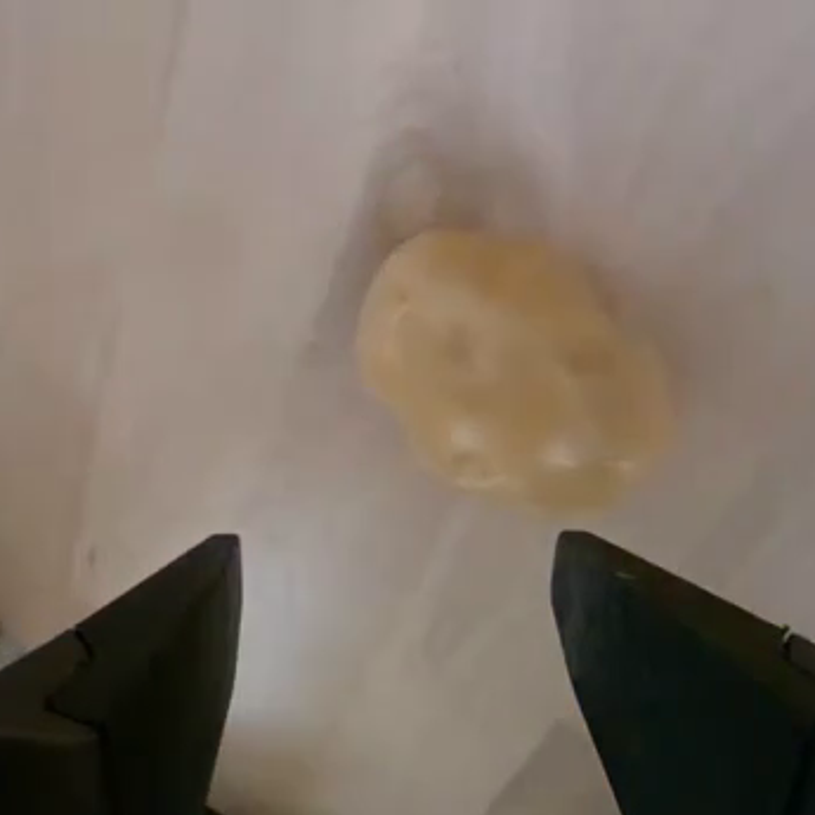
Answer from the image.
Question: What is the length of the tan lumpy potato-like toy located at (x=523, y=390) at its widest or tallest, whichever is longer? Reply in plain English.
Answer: Estimated 5.8 centimeters.

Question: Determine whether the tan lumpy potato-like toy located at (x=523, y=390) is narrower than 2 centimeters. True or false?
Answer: False.

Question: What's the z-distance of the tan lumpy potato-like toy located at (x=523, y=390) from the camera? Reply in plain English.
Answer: Estimated at 12.5 centimeters.

